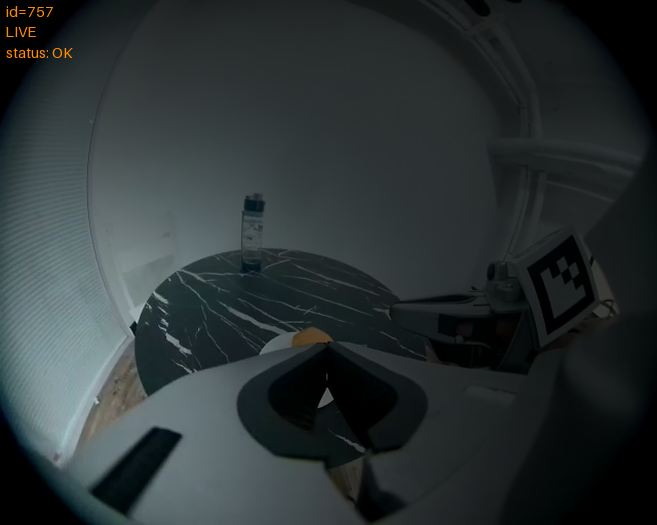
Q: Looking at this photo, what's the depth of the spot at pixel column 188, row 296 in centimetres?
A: 32.1
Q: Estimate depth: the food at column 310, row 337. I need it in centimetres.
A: 23.9
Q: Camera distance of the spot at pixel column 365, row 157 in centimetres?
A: 77.0
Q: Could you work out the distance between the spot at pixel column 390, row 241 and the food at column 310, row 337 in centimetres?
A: 93.5
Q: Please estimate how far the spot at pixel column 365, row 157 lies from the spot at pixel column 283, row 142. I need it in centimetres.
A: 44.9
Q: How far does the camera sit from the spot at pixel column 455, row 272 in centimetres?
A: 130.0
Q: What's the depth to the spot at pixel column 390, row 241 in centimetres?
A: 100.8
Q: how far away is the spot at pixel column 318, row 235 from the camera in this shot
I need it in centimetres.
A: 88.9
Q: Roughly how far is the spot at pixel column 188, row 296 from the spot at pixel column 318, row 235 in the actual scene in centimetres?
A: 69.2
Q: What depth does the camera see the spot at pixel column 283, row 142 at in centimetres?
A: 65.6
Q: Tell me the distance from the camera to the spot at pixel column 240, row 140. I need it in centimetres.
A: 59.4
